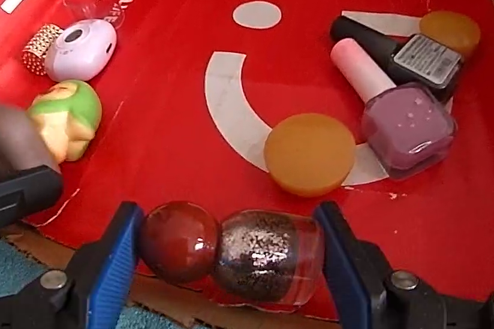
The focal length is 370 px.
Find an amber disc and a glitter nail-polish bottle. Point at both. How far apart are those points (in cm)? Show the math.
Amber disc: at (309, 154), depth ≈ 14.4 cm
Glitter nail-polish bottle: at (232, 257), depth ≈ 9.9 cm
Difference in the image plane ≈ 4.0 cm
Depth difference = 14.4 - 9.9 = 4.5 cm
Straight-line distance = √(difference in the image plane² + depth difference²) = √(4.0² + 4.5²) = 6.0 cm
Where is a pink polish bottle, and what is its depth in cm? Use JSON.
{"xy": [406, 125], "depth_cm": 14.0}
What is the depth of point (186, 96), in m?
0.200
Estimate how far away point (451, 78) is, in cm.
15.1
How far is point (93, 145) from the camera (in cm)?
18.9
